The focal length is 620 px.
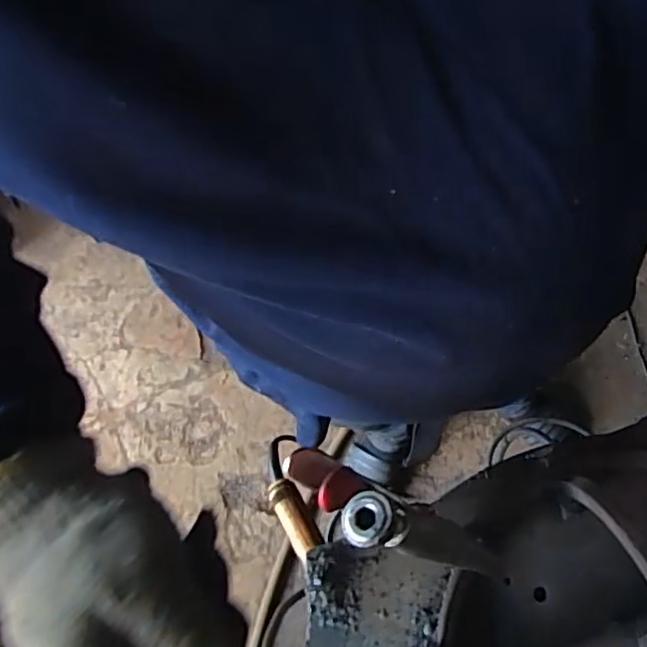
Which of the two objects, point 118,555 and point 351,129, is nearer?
point 351,129

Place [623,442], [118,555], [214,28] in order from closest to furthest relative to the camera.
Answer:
1. [214,28]
2. [118,555]
3. [623,442]

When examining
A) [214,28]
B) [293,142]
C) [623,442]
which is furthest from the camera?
[623,442]

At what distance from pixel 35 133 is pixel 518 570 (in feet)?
1.03

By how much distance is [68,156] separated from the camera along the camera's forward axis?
0.19 meters

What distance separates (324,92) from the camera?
0.644 feet

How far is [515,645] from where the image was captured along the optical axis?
33.0 cm

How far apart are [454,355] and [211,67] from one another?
152mm

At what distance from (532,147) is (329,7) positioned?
3.42 inches

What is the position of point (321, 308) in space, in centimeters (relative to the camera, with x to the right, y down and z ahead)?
(0.2, -0.6, 24.8)

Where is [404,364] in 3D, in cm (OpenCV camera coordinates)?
(3.9, 1.8, 27.7)

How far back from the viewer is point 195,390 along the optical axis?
131.1 cm

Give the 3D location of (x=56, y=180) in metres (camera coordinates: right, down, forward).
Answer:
(-0.072, -0.040, 0.196)

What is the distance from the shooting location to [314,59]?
18.9 centimetres

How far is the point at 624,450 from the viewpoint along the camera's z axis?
353mm

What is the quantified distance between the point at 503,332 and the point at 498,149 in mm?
83

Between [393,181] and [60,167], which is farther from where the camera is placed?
[393,181]

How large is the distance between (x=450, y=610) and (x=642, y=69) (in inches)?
11.14

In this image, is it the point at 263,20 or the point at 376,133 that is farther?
the point at 376,133

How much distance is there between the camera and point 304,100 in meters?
0.20

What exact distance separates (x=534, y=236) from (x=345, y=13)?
10.7 centimetres

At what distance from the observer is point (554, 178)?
0.22 meters

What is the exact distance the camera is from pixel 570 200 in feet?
0.75
